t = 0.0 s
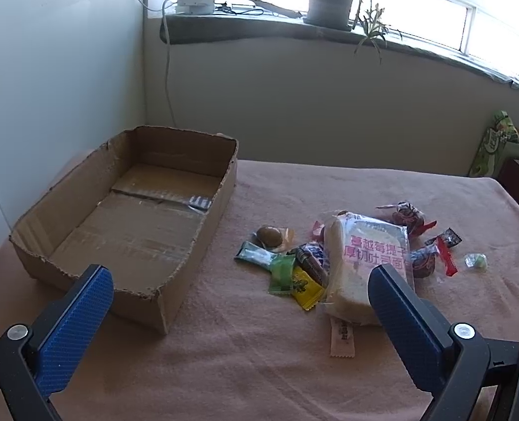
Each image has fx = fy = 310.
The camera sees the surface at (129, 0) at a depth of 54.4 cm.
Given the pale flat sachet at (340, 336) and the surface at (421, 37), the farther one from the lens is the surface at (421, 37).
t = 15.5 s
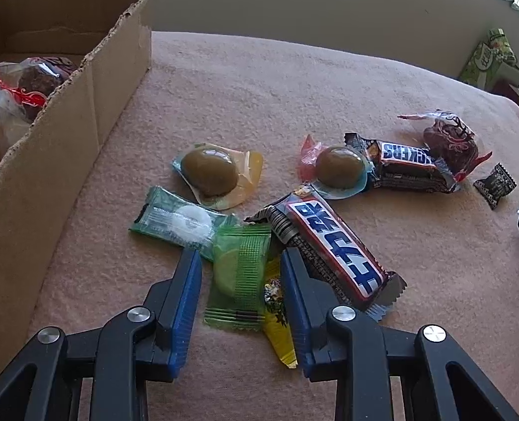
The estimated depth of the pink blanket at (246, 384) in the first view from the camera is 21.2 cm.
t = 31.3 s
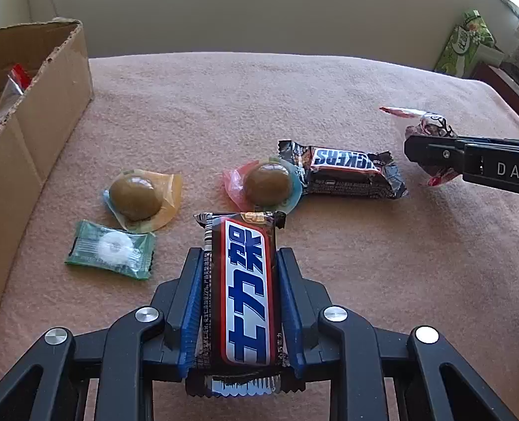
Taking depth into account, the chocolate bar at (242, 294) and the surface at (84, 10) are 68.3 cm apart.
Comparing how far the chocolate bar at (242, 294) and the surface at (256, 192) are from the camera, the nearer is the chocolate bar at (242, 294).
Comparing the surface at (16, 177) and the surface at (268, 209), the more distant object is the surface at (268, 209).
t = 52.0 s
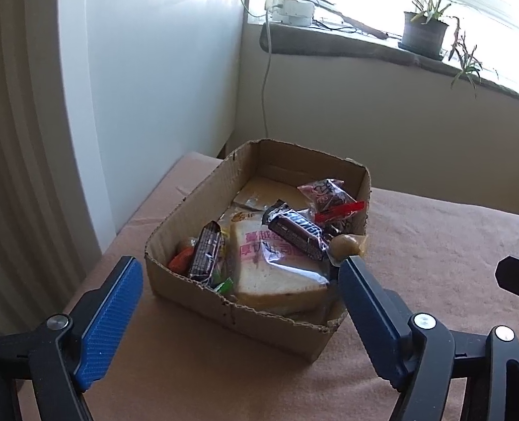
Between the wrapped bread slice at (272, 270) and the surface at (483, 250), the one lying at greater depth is the surface at (483, 250).
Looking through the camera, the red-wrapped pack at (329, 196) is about 30.3 cm away.
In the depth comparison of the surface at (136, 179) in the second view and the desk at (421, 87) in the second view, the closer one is the surface at (136, 179) in the second view.
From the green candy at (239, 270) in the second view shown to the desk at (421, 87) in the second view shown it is 28.3 cm.
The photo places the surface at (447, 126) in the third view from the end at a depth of 19.2 cm.
